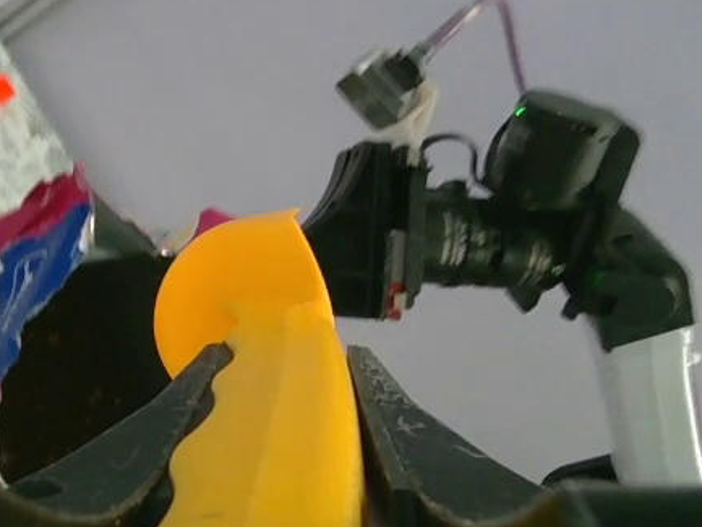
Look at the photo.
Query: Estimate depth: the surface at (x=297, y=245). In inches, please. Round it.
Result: Around 7 inches.
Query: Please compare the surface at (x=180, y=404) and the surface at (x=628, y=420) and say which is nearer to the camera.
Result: The surface at (x=180, y=404) is in front.
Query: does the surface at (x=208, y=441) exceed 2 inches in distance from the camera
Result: yes
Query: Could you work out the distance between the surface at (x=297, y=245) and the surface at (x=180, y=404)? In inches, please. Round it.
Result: Estimated: 3 inches.
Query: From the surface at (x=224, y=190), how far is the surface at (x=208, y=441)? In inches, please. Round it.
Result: Best guess: 33 inches.
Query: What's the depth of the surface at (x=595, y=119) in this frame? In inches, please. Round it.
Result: It's roughly 15 inches from the lens.
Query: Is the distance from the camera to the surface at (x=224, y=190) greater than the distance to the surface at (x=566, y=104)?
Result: yes
